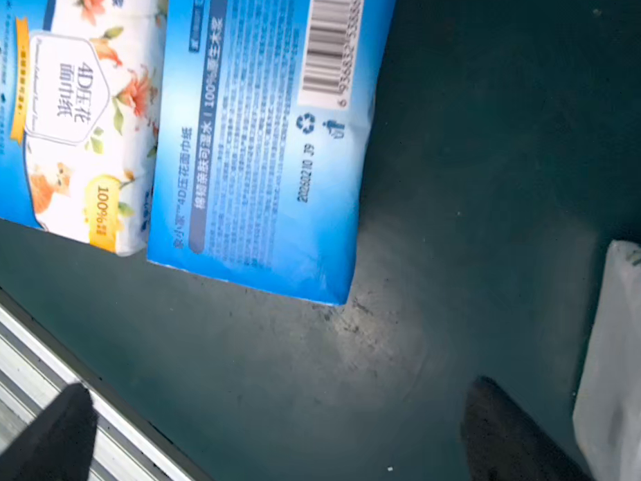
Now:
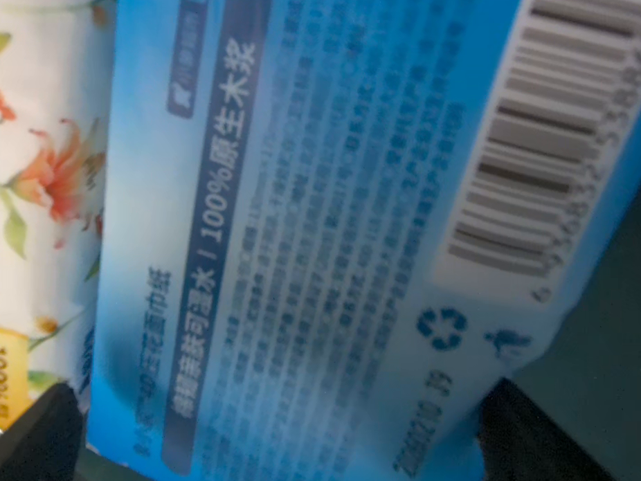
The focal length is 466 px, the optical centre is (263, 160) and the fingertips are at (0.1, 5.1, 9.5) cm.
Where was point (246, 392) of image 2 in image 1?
[229, 183]
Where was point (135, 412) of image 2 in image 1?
[175, 217]
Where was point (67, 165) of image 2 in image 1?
[142, 88]
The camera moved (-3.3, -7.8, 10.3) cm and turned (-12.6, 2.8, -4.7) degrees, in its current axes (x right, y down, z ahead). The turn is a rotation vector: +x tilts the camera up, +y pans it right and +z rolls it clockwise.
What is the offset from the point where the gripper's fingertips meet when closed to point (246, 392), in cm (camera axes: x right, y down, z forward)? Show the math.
In image 1: (229, 183)
Lens distortion: small
Corrected for the turn = (229, 183) rotated by (12.6, -2.8, 4.7) degrees = (208, 76)
Parallax in y = 76 − 392 = -316 px
Pixels from centre = 76 − 160 = -84 px
Depth = (focal length × move down − pixels from centre × move ahead) / parallax = (466 × (-7.8) − (-84) × 10.3) / (-316) = (-3634.8 − (-865.2)) / (-316) = -2769.6 / (-316) = 8.8 cm
Right of the camera ≈ -0.3 cm
Down from the camera ≈ 4.1 cm
From the fingertips = (right, down, depth) − fingertips = (-0.3, 4.1, 8.8) − (0.1, 5.1, 9.5) = (-0.4, -1.0, -0.7) cm
Is that point where the fingertips would close? maybe
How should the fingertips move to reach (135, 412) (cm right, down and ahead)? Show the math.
In image 1: (175, 217)
Lens distortion: small
Corrected for the turn = (175, 217) rotated by (12.6, -2.8, 4.7) degrees = (151, 106)
Parallax in y = 106 − 412 = -306 px
Pixels from centre = 106 − 160 = -54 px
Depth = (focal length × move down − pixels from centre × move ahead) / parallax = (466 × (-7.8) − (-54) × 10.3) / (-306) = (-3634.8 − (-556.2)) / (-306) = -3078.6 / (-306) = 10.1 cm
Right of the camera ≈ -2.8 cm
Down from the camera ≈ 5.2 cm
From the fingertips = (right, down, depth) − fingertips = (-2.8, 5.2, 10.1) − (0.1, 5.1, 9.5) = (-2.9, 0.1, 0.6) cm
Is that point where the fingertips would close? maybe
